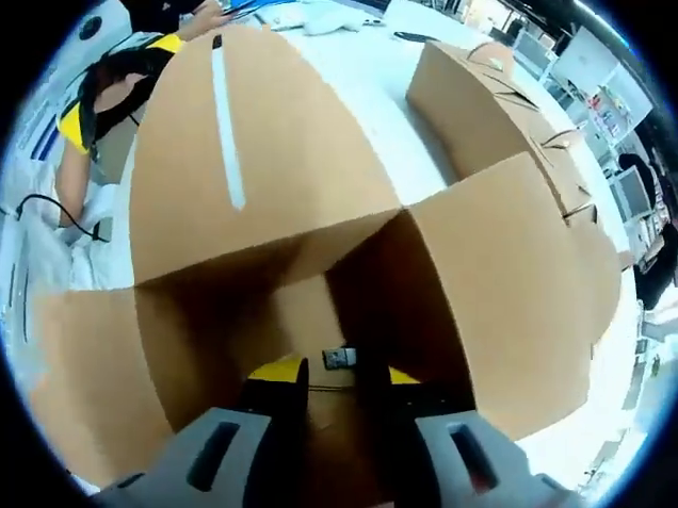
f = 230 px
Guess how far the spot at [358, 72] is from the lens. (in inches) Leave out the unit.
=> 8.2
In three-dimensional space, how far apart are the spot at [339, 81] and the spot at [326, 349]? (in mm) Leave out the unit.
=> 262
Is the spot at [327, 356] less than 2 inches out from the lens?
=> Nope
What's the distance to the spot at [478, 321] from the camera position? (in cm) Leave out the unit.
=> 6.1
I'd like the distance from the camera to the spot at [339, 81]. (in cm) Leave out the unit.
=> 20.0
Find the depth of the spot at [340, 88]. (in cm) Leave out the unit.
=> 19.5
